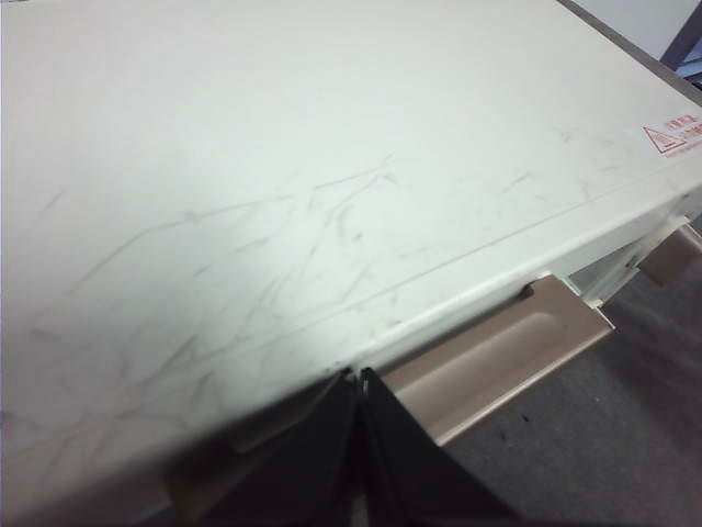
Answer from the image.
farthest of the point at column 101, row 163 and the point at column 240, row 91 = the point at column 240, row 91
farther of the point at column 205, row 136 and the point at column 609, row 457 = the point at column 609, row 457
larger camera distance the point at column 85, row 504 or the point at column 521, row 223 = the point at column 521, row 223
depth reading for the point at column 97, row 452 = 4.0 inches
